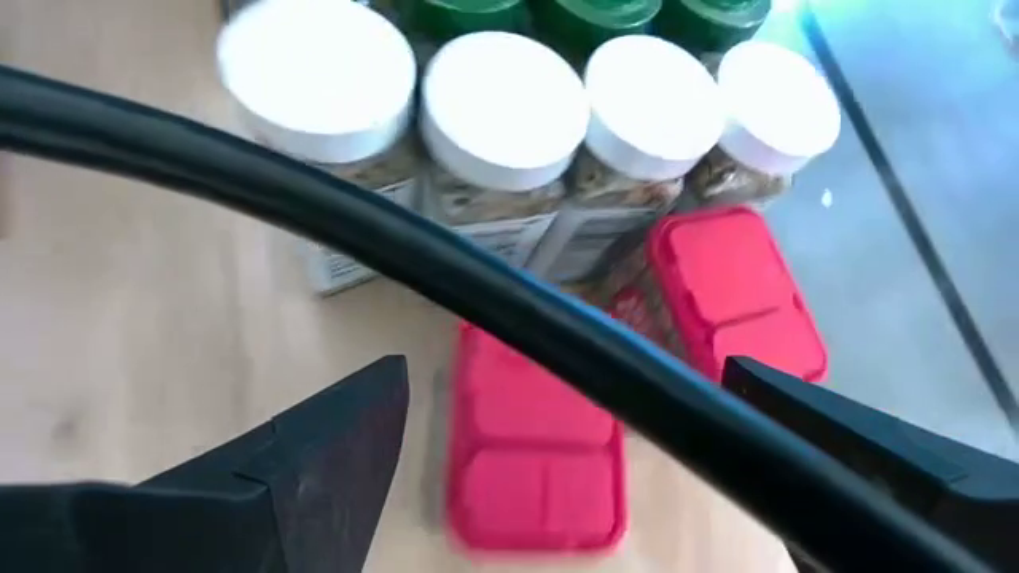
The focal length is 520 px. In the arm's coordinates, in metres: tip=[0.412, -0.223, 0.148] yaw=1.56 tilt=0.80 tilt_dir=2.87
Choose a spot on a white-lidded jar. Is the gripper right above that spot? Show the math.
White-lidded jar: pixel (503, 101)
Where the gripper would land: (457, 449)
Error right in the picture: about -0.015 m (measured parallel to the ground, though from here the point appears right of the landing spot)
Error up in the picture: about 0.073 m
Picture right, in the arm's axes = (cos(yaw), sin(yaw)) = (cos(1.56), sin(1.56)) = (0.011, 1.000)
Picture up, in the arm's axes = (-sin(yaw), cos(yaw)) = (-1.000, 0.011)
Move = error right * picture right + error up * picture up = -0.015 * (0.011, 1.000) + 0.073 * (-1.000, 0.011) = (-0.073, -0.014) m
Target = tip + move = (0.412, -0.223) + (-0.073, -0.014) = (0.339, -0.237) m
Length of the move = sqrt((-0.073)^2 + (-0.014)^2) = 0.074 m
Lined up (within 0.02 m)? 0.074 >= 0.02, so no
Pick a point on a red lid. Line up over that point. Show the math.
Red lid: pixel (730, 293)
Where the gripper would land: (457, 449)
Error right in the picture: about 0.066 m
Error up in the picture: about 0.037 m
Picture right, in the arm's axes = (cos(yaw), sin(yaw)) = (cos(1.56), sin(1.56)) = (0.011, 1.000)
Picture up, in the arm's axes = (-sin(yaw), cos(yaw)) = (-1.000, 0.011)
Move = error right * picture right + error up * picture up = 0.066 * (0.011, 1.000) + 0.037 * (-1.000, 0.011) = (-0.036, 0.066) m
Target = tip + move = (0.412, -0.223) + (-0.036, 0.066) = (0.376, -0.157) m
Length of the move = sqrt((-0.036)^2 + 0.066^2) = 0.075 m
Already lined up (within 0.02 m)? 0.075 >= 0.02, so no
